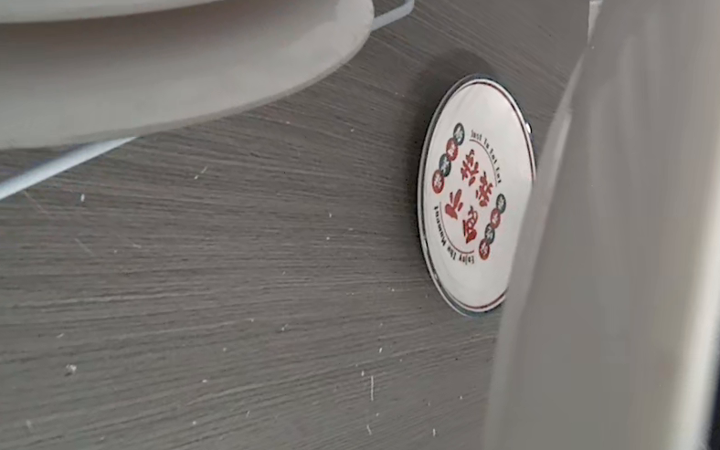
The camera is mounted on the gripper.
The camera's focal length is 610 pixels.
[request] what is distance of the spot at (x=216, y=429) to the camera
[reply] Around 37.2 cm
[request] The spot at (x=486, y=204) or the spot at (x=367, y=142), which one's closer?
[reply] The spot at (x=367, y=142)
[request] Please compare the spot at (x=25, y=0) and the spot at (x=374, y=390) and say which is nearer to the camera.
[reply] The spot at (x=25, y=0)
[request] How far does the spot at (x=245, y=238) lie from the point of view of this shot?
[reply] Around 37.7 cm
